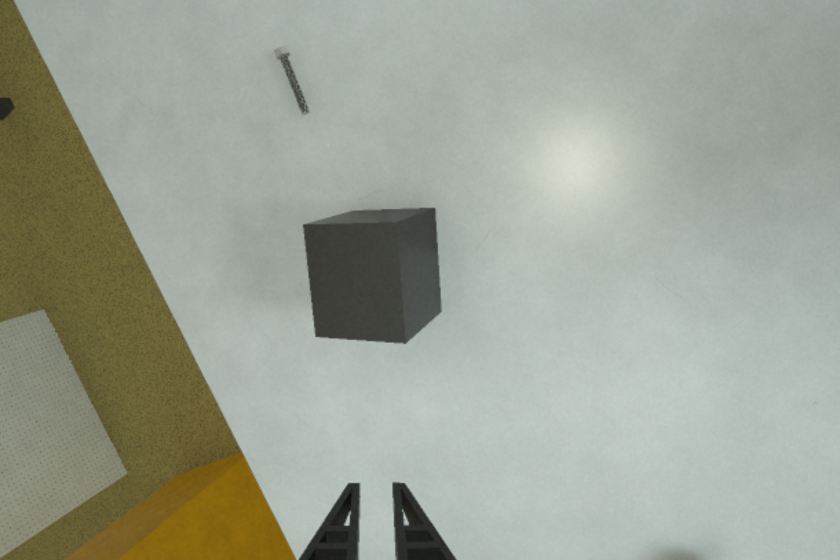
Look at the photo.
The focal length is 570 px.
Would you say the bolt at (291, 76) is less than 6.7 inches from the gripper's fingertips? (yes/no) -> No.
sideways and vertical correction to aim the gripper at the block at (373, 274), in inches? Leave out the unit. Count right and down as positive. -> [+0.0, -1.3]
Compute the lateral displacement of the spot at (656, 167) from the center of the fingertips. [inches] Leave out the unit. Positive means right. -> +5.0
